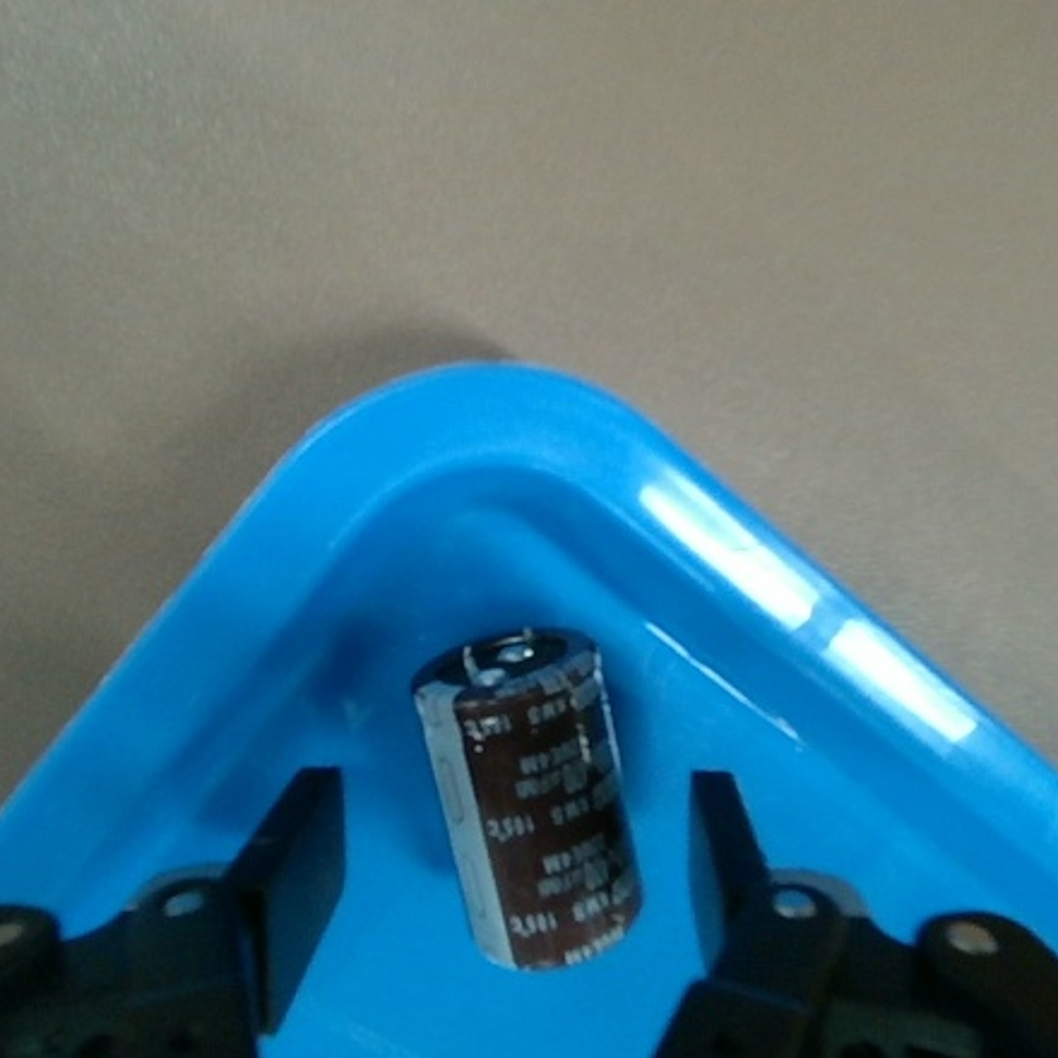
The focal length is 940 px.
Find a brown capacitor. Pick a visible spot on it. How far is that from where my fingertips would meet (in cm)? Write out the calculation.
Where the fingertips would meet: at (514, 845), depth ≈ 16.4 cm
Brown capacitor: at (537, 809), depth ≈ 13.3 cm
Ahead = object depth - fingertip depth = 13.3 - 16.4 = -3.1 cm
Right of the fingertips ≈ 0.5 cm
Down from the fingertips ≈ -1.7 cm
Distance = √(ahead² + right² + down²) = √((-3.1)² + 0.5² + (-1.7)²) = 3.6 cm
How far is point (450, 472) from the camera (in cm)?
12.4
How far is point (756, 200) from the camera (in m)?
0.16
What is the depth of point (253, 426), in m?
0.15
